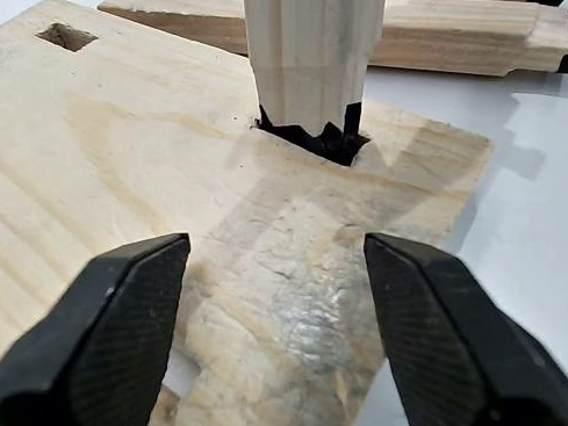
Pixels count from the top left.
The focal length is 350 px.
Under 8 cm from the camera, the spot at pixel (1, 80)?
No
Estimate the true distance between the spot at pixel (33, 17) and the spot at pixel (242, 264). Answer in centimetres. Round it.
21 cm
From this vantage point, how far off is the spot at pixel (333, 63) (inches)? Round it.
4 in
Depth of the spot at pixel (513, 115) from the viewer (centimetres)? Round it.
17 cm
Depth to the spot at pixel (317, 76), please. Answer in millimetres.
116 mm
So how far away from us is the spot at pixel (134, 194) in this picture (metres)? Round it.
0.12 m
